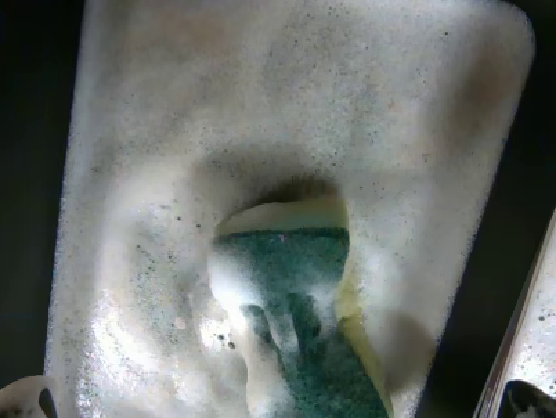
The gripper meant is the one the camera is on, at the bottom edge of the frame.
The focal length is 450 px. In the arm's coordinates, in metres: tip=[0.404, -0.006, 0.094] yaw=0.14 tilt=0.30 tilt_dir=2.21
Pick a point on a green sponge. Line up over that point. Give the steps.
Green sponge: pixel (307, 352)
Spot straight below the gripper: (306, 309)
Error right in the picture ≈ 0.001 m
Error up in the picture ≈ -0.016 m
Picture right, in the arm's axes = (cos(yaw), sin(yaw)) = (cos(0.14), sin(0.14)) = (0.990, 0.140)
Picture up, in the arm's axes = (-sin(yaw), cos(yaw)) = (-0.140, 0.990)
Move = error right × picture right + error up × picture up = 0.001 × (0.990, 0.140) + (-0.016) × (-0.140, 0.990) = (0.003, -0.016) m
Goal = tip + move = (0.404, -0.006) + (0.003, -0.016) = (0.407, -0.022) m
Length of the move = √(0.003² + (-0.016)²) = 0.016 m
Lined up before moving (within 0.02 m)? 0.016 < 0.02, so yes
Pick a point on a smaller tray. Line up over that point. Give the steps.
Smaller tray: pixel (24, 208)
Spot straight below the gripper: (306, 309)
Error right in the picture ≈ -0.123 m
Error up in the picture ≈ 0.032 m
Picture right, in the arm's axes = (cos(yaw), sin(yaw)) = (cos(0.14), sin(0.14)) = (0.990, 0.140)
Picture up, in the arm's axes = (-sin(yaw), cos(yaw)) = (-0.140, 0.990)
Move = error right × picture right + error up × picture up = -0.123 × (0.990, 0.140) + 0.032 × (-0.140, 0.990) = (-0.126, 0.014) m
Goal = tip + move = (0.404, -0.006) + (-0.126, 0.014) = (0.278, 0.008) m
Length of the move = √((-0.126)² + 0.014²) = 0.127 m
Lined up before moving (within 0.02 m)? 0.127 ≥ 0.02, so no
